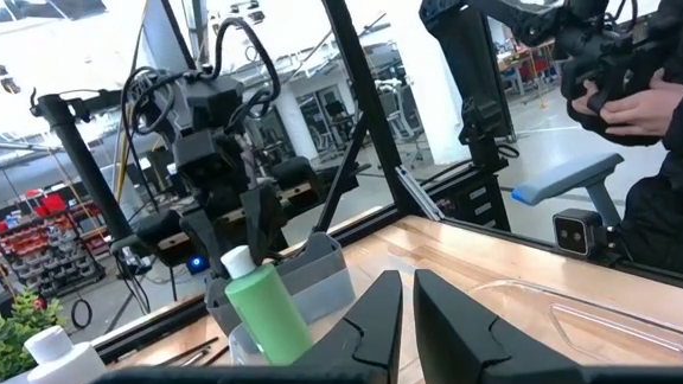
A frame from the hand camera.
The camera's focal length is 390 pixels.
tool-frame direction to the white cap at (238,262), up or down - down
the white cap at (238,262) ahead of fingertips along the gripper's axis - 0.216 metres
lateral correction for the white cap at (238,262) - left
